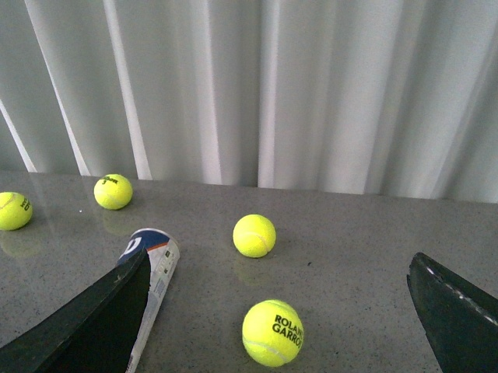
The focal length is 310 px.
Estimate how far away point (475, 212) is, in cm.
61.4
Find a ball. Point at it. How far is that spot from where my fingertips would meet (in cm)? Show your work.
Where the fingertips would meet: pixel (273, 259), depth: about 10.0 cm
Ball: pixel (272, 326), depth: about 30.9 cm
Ahead = object depth - fingertip depth = 30.9 - 10.0 = 20.9 cm
Right of the fingertips: about 1.5 cm
Down from the fingertips: about 11.4 cm
Distance = sqrt(ahead^2 + right^2 + down^2) = sqrt(20.9^2 + 1.5^2 + 11.4^2) = 23.9 cm
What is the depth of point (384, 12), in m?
0.49
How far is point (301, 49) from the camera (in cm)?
54.4
